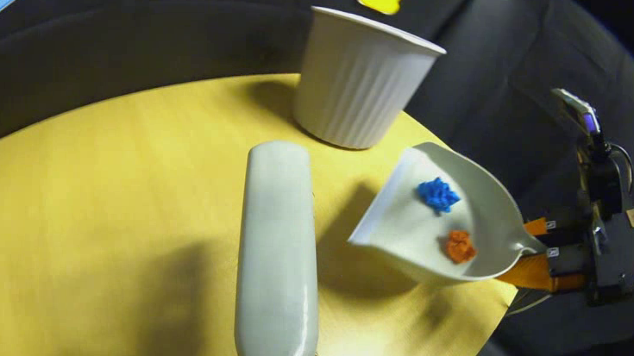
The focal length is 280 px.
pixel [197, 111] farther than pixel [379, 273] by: 9 cm
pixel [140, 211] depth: 21 cm
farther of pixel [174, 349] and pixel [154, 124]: Pixel [154, 124]
